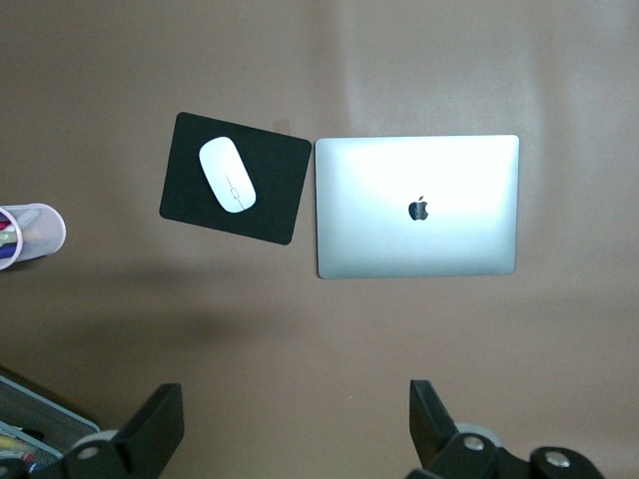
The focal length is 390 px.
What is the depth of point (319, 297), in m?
0.609
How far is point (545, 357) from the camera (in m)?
0.618
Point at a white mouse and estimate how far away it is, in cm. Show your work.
Pixel: (221, 160)
Opposite edges: (211, 140), (242, 210)
Size in pixels = sqrt((242 - 211)^2 + (210 - 140)^2) = 77 px
Physical size ≈ 11.2 cm
Depth = focal length * physical size / size in pixels = 390 * 11.2 / 77 = 56.7 cm
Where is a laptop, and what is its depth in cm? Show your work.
Pixel: (411, 205)
Opposite edges: (316, 208), (517, 204)
Size in pixels = sqrt((517 - 316)^2 + (208 - 204)^2) = 201 px
Physical size ≈ 30.4 cm
Depth = focal length * physical size / size in pixels = 390 * 30.4 / 201 = 59.0 cm
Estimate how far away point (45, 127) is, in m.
0.581
